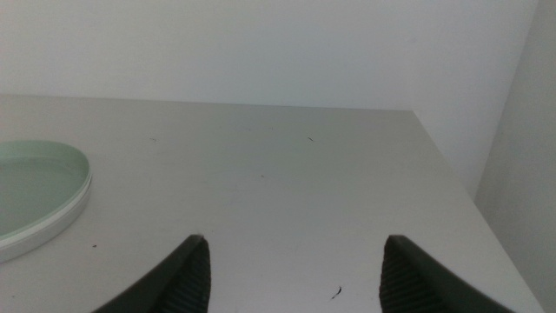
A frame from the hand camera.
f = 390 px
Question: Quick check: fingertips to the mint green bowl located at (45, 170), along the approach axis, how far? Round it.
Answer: 31 cm.

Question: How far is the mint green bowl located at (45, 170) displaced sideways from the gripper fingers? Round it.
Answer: 27 cm to the left.

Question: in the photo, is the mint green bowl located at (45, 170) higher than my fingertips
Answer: Yes.

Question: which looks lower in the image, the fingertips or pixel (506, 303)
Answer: Pixel (506, 303).

